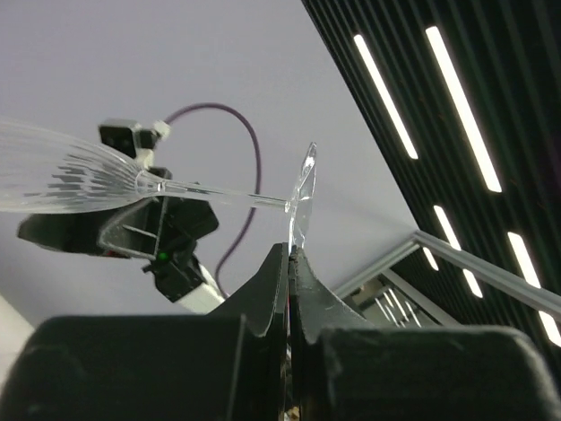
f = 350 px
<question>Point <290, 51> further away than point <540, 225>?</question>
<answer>No.</answer>
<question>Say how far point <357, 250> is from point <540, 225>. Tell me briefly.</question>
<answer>Between point <357, 250> and point <540, 225>, the distance is 188.6 centimetres.</answer>
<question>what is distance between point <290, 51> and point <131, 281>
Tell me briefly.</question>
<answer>Between point <290, 51> and point <131, 281>, the distance is 68.8 centimetres.</answer>
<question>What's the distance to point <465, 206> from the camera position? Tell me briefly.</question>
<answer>The camera is separated from point <465, 206> by 285.5 centimetres.</answer>
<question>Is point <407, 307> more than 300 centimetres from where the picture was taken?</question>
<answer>Yes.</answer>
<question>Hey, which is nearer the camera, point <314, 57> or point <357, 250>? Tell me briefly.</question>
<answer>Of point <314, 57> and point <357, 250>, nearest the camera position is point <314, 57>.</answer>
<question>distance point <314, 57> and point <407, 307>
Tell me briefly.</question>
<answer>Point <314, 57> and point <407, 307> sit about 510.4 centimetres from each other.</answer>
